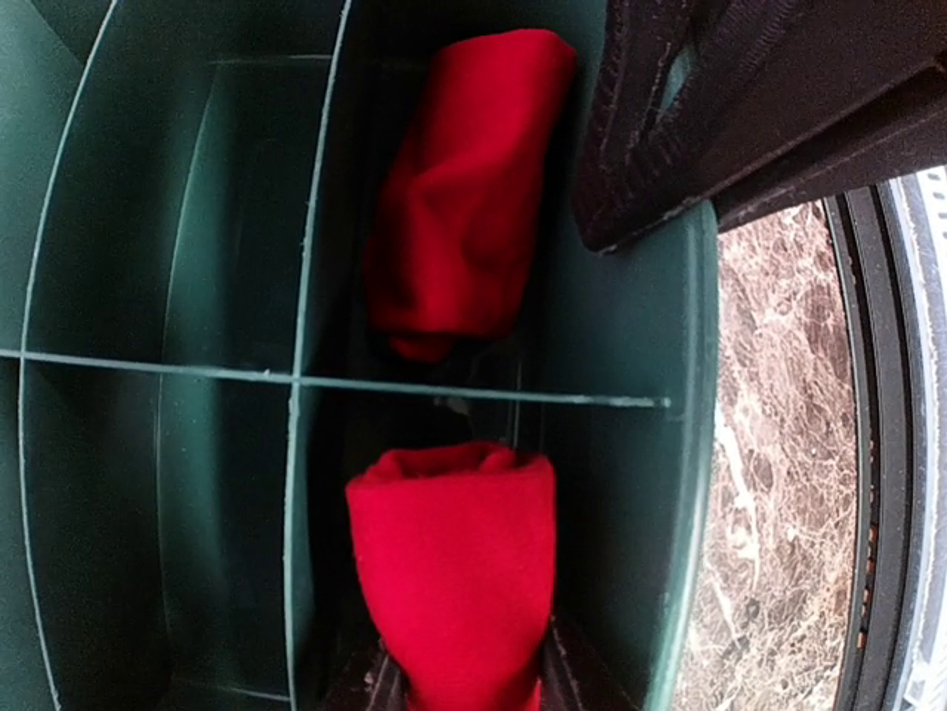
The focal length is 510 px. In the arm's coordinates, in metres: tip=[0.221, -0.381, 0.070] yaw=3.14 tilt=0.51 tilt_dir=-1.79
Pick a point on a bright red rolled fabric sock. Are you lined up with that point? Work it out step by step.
Bright red rolled fabric sock: pixel (453, 569)
Going straight down, the gripper lands at: (472, 622)
Gap right in the picture: about -0.005 m
Gap up in the picture: about 0.020 m
Picture right, in the arm's axes = (cos(yaw), sin(yaw)) = (cos(3.14), sin(3.14)) = (-1.000, 0.002)
Picture up, in the arm's axes = (-sin(yaw), cos(yaw)) = (-0.002, -1.000)
Move = gap right * picture right + gap up * picture up = -0.005 * (-1.000, 0.002) + 0.020 * (-0.002, -1.000) = (0.005, -0.020) m
New position = tip + move = (0.221, -0.381) + (0.005, -0.020) = (0.226, -0.401) m
Length of the move = sqrt(0.005^2 + (-0.020)^2) = 0.021 m
Lined up (within 0.02 m)? 0.021 >= 0.02, so no
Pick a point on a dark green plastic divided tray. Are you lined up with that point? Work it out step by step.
Dark green plastic divided tray: pixel (637, 445)
Going straight down, the gripper lands at: (472, 622)
Gap right in the picture: about 0.027 m
Gap up in the picture: about 0.035 m
Picture right, in the arm's axes = (cos(yaw), sin(yaw)) = (cos(3.14), sin(3.14)) = (-1.000, 0.002)
Picture up, in the arm's axes = (-sin(yaw), cos(yaw)) = (-0.002, -1.000)
Move = gap right * picture right + gap up * picture up = 0.027 * (-1.000, 0.002) + 0.035 * (-0.002, -1.000) = (-0.027, -0.035) m
New position = tip + move = (0.221, -0.381) + (-0.027, -0.035) = (0.194, -0.416) m
Length of the move = sqrt((-0.027)^2 + (-0.035)^2) = 0.044 m
Lined up (within 0.02 m)? 0.044 >= 0.02, so no
